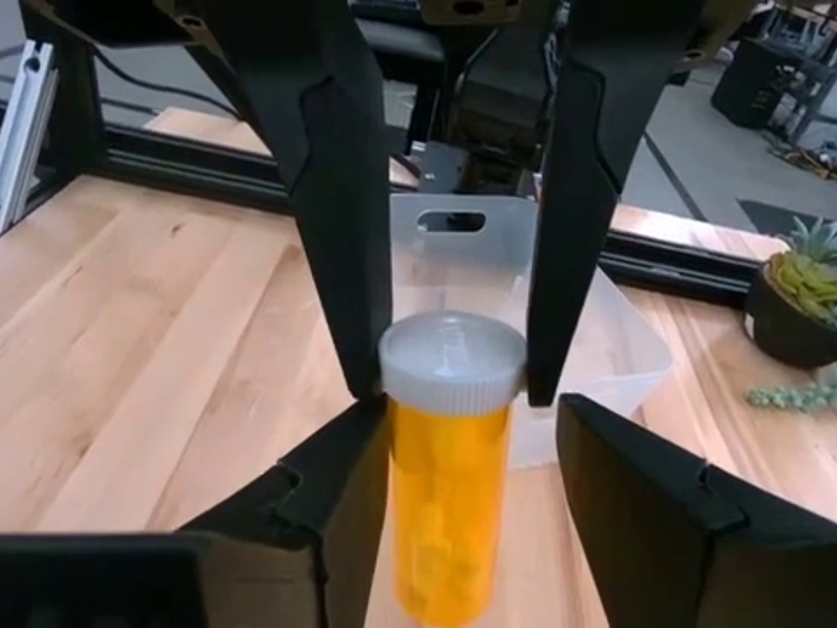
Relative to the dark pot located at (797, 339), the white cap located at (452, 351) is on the left in the image.
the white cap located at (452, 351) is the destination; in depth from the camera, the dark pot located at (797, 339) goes closer
